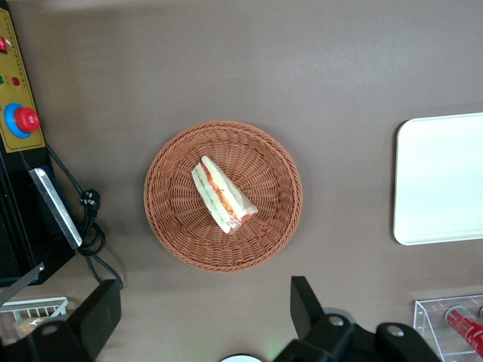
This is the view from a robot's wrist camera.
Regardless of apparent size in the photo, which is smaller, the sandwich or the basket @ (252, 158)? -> the sandwich
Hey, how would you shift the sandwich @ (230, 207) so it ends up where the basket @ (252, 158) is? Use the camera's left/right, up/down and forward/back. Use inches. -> 1.5 inches right / 3.5 inches up / 2.7 inches forward
